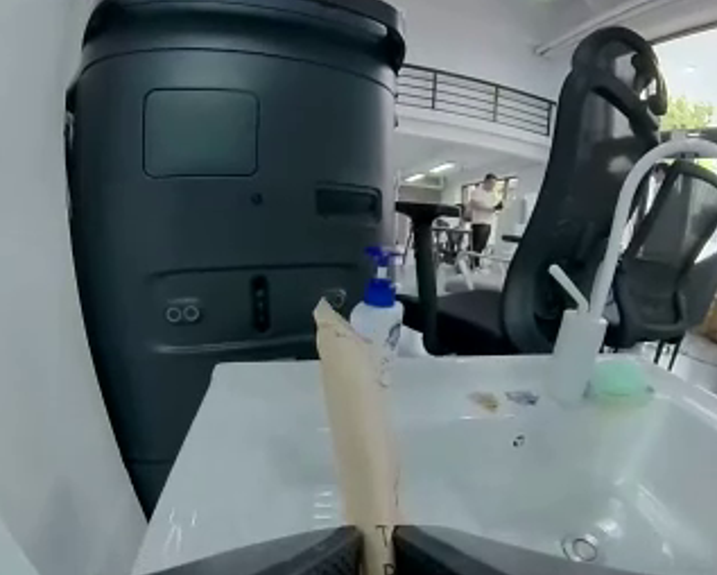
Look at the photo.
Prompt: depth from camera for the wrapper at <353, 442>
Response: roughly 4 in

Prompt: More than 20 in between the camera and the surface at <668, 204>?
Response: yes

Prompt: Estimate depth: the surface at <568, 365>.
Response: roughly 15 in

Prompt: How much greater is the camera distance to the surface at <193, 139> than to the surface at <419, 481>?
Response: roughly 5 in

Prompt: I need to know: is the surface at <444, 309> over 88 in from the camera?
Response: no

